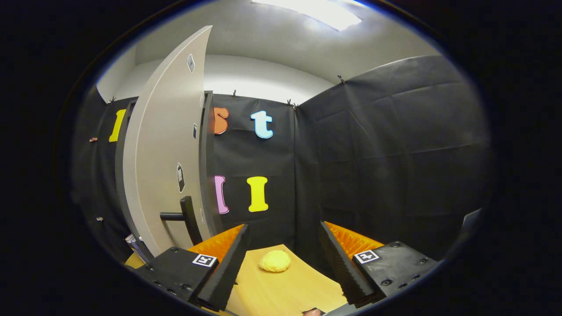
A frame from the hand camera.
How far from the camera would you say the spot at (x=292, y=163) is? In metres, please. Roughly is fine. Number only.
1.14

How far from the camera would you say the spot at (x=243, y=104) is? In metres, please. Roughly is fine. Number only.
0.97

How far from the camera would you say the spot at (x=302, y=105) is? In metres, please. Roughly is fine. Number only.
1.07

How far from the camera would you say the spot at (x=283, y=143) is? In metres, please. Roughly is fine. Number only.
1.12

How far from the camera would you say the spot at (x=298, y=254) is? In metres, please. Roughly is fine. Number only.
1.06

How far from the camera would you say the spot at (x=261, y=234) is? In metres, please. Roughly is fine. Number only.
0.98

